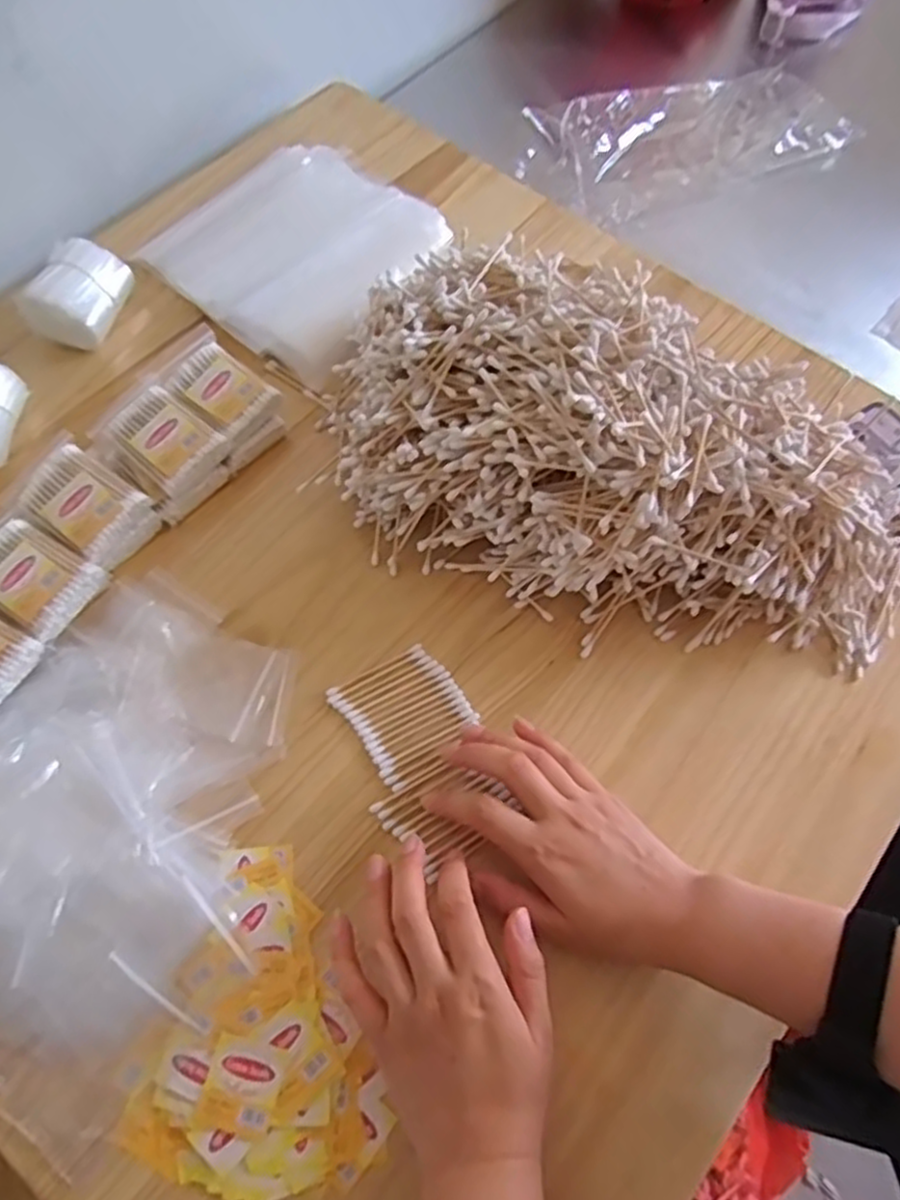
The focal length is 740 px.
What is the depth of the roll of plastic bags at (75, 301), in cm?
57.8
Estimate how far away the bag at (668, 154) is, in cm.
80.7
